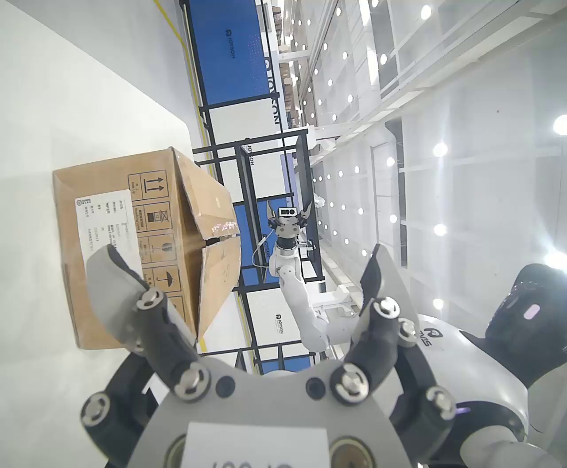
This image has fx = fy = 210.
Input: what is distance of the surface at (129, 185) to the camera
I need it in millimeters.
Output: about 247 millimeters
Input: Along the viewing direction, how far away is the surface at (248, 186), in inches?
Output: about 52.6 inches
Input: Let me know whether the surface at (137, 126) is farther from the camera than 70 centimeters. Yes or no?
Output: no
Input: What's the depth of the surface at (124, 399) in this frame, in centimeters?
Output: about 6.8 centimeters
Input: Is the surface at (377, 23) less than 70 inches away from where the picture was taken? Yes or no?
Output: no
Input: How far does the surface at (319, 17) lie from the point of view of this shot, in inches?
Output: about 174.9 inches
